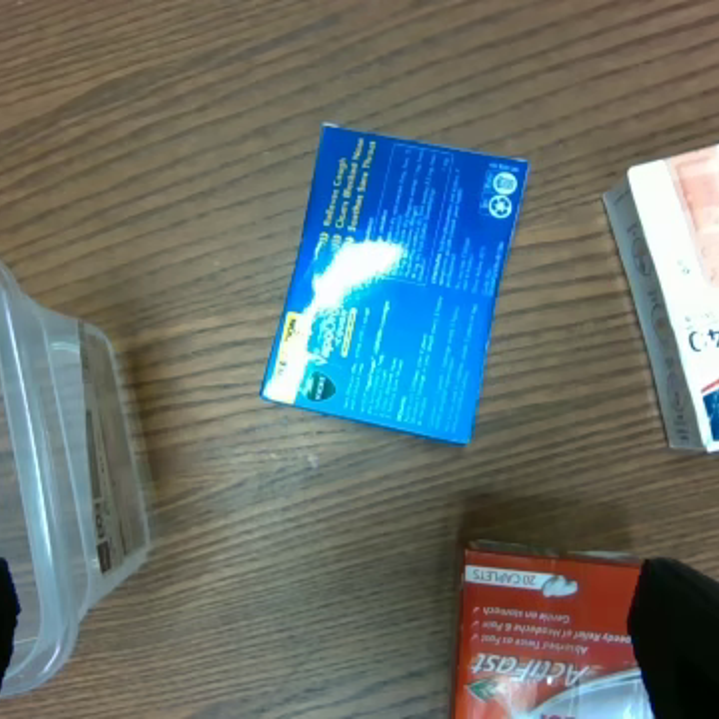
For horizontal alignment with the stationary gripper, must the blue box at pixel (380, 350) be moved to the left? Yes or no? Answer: yes
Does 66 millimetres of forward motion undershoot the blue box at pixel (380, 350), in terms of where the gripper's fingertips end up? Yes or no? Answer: yes
